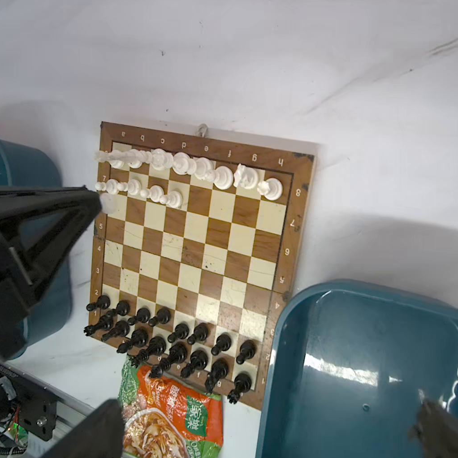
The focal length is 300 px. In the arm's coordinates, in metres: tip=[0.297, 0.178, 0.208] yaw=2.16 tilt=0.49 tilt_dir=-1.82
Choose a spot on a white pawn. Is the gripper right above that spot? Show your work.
White pawn: at (267, 187)
Spot straight below the gripper: (335, 279)
Offset right in the image ≈ -0.058 m
Offset up in the image ≈ 0.079 m
Image right, in the arm's axes = (cos(yaw), sin(yaw)) = (cos(2.16), sin(2.16)) = (-0.556, 0.831)
Image up, in the arm's axes = (-sin(yaw), cos(yaw)) = (-0.831, -0.556)
Move = offset right × image right + offset up × image up = -0.058 × (-0.556, 0.831) + 0.079 × (-0.831, -0.556) = (-0.033, -0.092) m
Goal = tip + move = (0.297, 0.178) + (-0.033, -0.092) = (0.264, 0.086) m
Length of the move = √((-0.033)² + (-0.092)²) = 0.098 m
Lined up (within 0.02 m)? 0.098 ≥ 0.02, so no
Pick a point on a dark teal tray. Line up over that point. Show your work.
Dark teal tray: at (372, 348)
Spot straight below the gripper: (335, 279)
Offset right in the image ≈ 0.035 m
Offset up in the image ≈ -0.056 m
Image right, in the arm's axes = (cos(yaw), sin(yaw)) = (cos(2.16), sin(2.16)) = (-0.556, 0.831)
Image up, in the arm's axes = (-sin(yaw), cos(yaw)) = (-0.831, -0.556)
Move = offset right × image right + offset up × image up = 0.035 × (-0.556, 0.831) + (-0.056) × (-0.831, -0.556) = (0.027, 0.060) m
Goal = tip + move = (0.297, 0.178) + (0.027, 0.060) = (0.324, 0.238) m
Length of the move = √(0.027² + 0.060²) = 0.066 m
Lined up before moving (within 0.02 m)? 0.066 ≥ 0.02, so no
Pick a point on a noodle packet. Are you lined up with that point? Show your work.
Noodle packet: at (172, 417)
Spot straight below the gripper: (335, 279)
Offset right in the image ≈ -0.177 m
Offset up in the image ≈ -0.161 m
Image right, in the arm's axes = (cos(yaw), sin(yaw)) = (cos(2.16), sin(2.16)) = (-0.556, 0.831)
Image up, in the arm's axes = (-sin(yaw), cos(yaw)) = (-0.831, -0.556)
Move = offset right × image right + offset up × image up = -0.177 × (-0.556, 0.831) + (-0.161) × (-0.831, -0.556) = (0.232, -0.058) m
Goal = tip + move = (0.297, 0.178) + (0.232, -0.058) = (0.529, 0.120) m
Length of the move = √(0.232² + (-0.058)²) = 0.239 m
Lined up (within 0.02 m)? 0.239 ≥ 0.02, so no
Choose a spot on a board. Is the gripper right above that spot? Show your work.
Board: at (205, 258)
Spot straight below the gripper: (335, 279)
Offset right in the image ≈ -0.128 m
Offset up in the image ≈ 0.015 m
Image right, in the arm's axes = (cos(yaw), sin(yaw)) = (cos(2.16), sin(2.16)) = (-0.556, 0.831)
Image up, in the arm's axes = (-sin(yaw), cos(yaw)) = (-0.831, -0.556)
Move = offset right × image right + offset up × image up = -0.128 × (-0.556, 0.831) + 0.015 × (-0.831, -0.556) = (0.059, -0.115) m
Goal = tip + move = (0.297, 0.178) + (0.059, -0.115) = (0.356, 0.063) m
Length of the move = √(0.059² + (-0.115)²) = 0.129 m
Lined up (within 0.02 m)? 0.129 ≥ 0.02, so no
